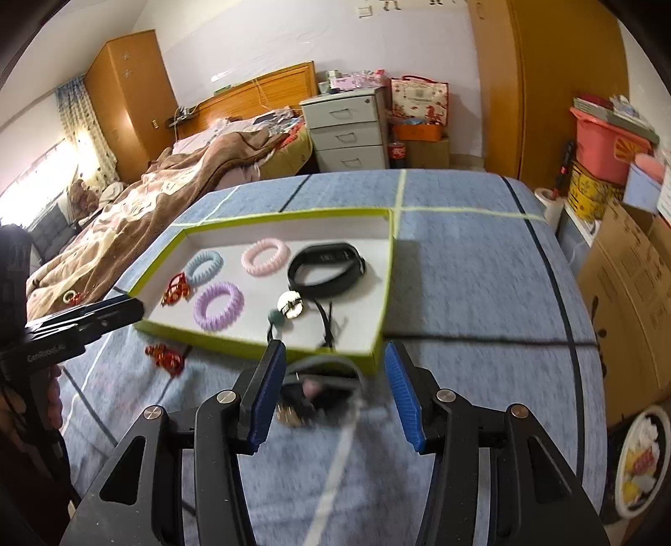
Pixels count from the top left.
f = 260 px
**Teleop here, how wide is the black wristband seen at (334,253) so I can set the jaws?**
67 millimeters

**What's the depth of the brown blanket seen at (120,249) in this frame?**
564 millimeters

